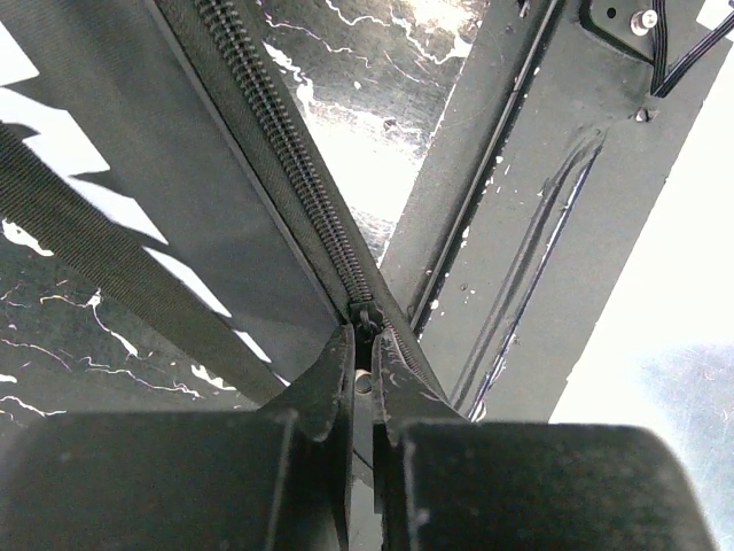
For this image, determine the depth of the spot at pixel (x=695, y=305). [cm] The camera's distance to the spot at pixel (x=695, y=305) comes out to 32.7 centimeters.
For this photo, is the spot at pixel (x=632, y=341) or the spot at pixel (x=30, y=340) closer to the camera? Between the spot at pixel (x=30, y=340) and the spot at pixel (x=632, y=341), the nearer to the camera turns out to be the spot at pixel (x=30, y=340).
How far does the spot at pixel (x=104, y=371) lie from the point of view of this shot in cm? The camera depth at the spot at pixel (x=104, y=371) is 26.5 centimeters.
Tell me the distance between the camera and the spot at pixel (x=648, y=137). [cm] Measured from the camera, the spot at pixel (x=648, y=137) is 29.1 centimeters away.
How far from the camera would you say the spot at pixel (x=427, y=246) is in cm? The camera depth at the spot at pixel (x=427, y=246) is 28.7 centimeters.
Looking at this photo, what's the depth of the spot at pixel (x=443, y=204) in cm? Measured from the camera, the spot at pixel (x=443, y=204) is 28.3 centimeters away.
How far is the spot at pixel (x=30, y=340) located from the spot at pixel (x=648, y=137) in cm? distance from the spot at pixel (x=30, y=340) to the spot at pixel (x=648, y=137) is roughly 40.1 centimeters
